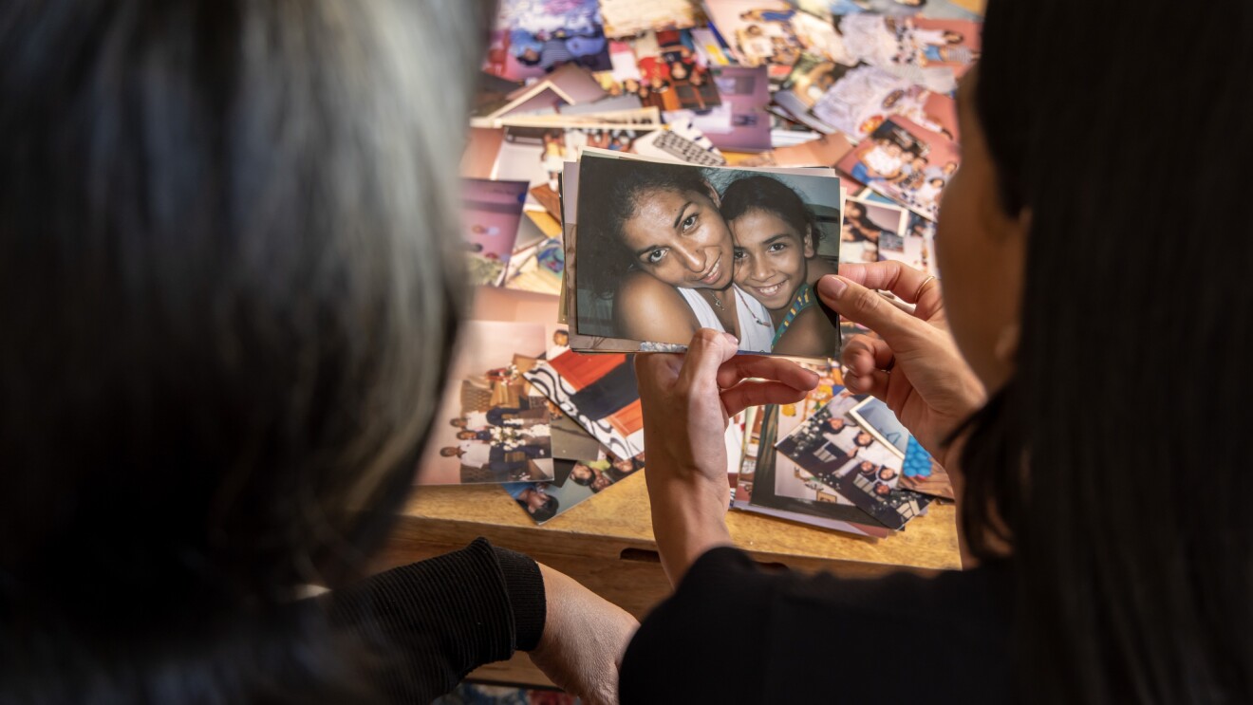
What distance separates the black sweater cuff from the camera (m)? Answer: 0.697
